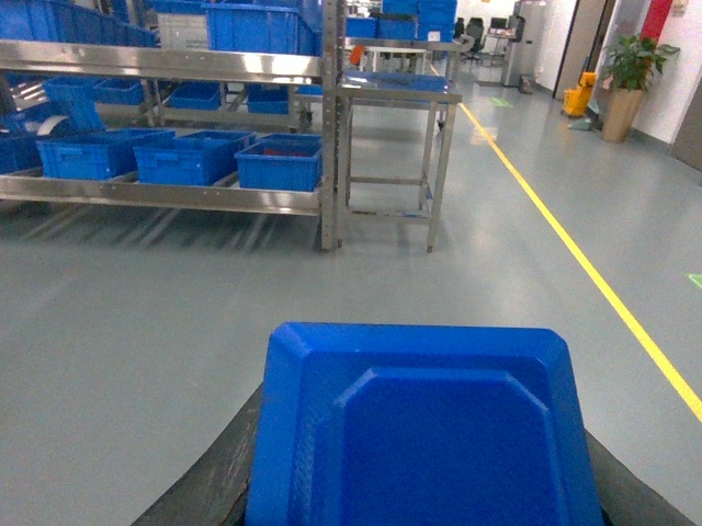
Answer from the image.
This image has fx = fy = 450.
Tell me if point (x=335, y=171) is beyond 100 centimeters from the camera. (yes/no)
yes
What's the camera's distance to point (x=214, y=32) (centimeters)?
165.1 centimeters
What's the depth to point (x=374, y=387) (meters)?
0.063 meters
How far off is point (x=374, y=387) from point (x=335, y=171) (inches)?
88.8 inches
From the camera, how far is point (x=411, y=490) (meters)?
0.063 meters
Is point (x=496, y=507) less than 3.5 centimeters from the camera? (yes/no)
no
